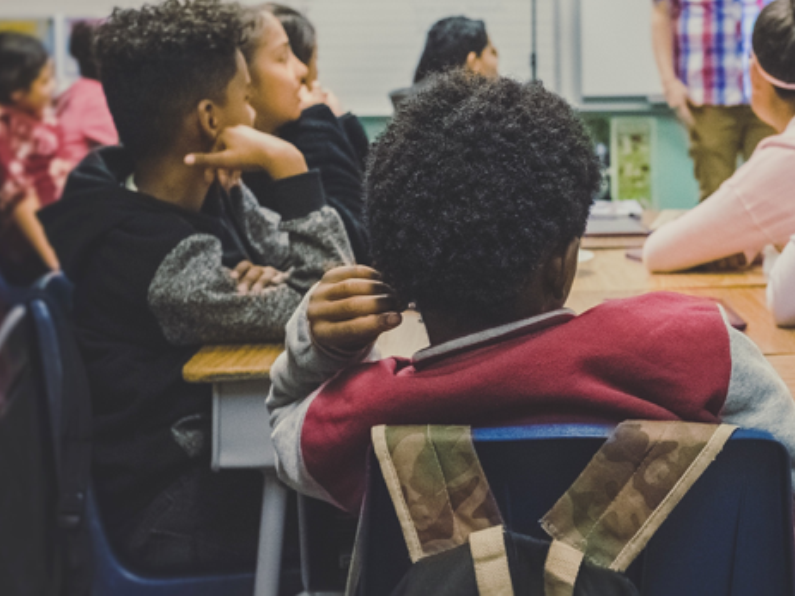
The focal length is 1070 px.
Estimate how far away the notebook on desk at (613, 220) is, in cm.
249.6
